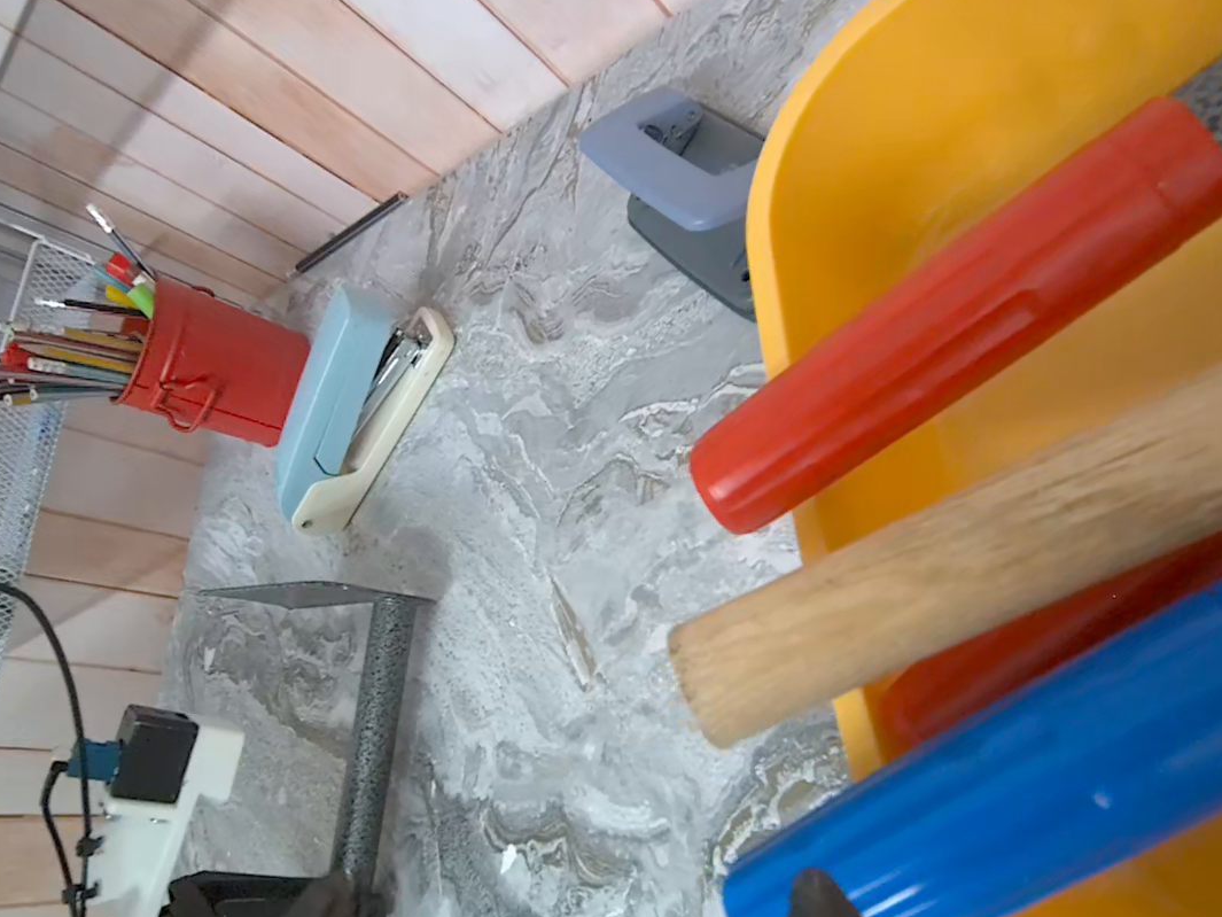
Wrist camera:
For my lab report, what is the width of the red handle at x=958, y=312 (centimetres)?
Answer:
Maybe 2.5 cm.
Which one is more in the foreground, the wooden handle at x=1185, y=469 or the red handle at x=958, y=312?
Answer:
The wooden handle, by the look of it.
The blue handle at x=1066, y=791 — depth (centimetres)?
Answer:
About 11.8 cm.
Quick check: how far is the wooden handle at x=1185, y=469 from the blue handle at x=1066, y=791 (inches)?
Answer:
Straight line: 2.0 in.
